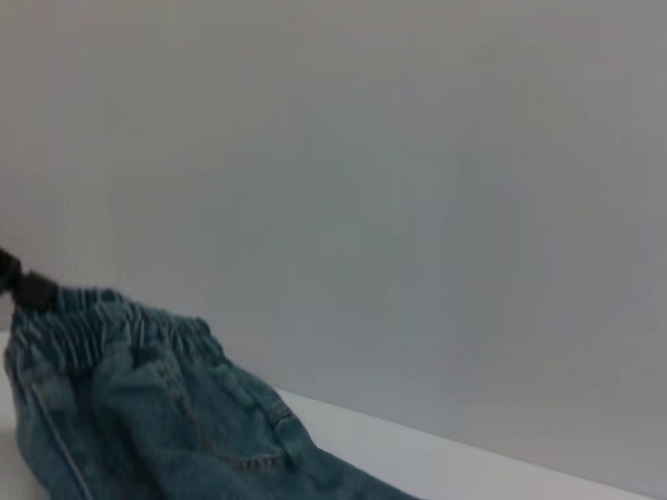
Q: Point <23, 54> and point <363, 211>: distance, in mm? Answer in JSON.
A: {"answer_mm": 548}
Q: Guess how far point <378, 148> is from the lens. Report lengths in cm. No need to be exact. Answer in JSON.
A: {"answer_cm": 52}
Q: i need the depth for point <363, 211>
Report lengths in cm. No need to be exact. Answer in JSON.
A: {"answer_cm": 53}
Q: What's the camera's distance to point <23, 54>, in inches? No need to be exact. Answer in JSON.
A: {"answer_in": 32}
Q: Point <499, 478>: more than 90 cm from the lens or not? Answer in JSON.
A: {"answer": false}
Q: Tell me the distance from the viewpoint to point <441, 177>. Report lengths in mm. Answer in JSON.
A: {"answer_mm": 486}
